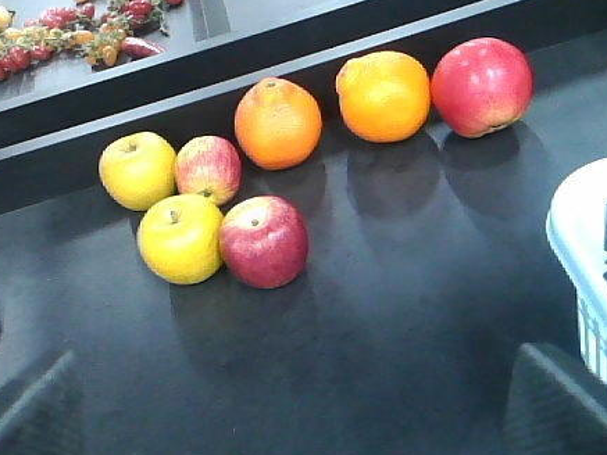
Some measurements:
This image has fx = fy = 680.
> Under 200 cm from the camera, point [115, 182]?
Yes
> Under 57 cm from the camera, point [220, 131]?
No
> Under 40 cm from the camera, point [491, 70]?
No
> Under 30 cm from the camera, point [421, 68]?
No
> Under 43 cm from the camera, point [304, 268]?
No
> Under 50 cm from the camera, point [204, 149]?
No
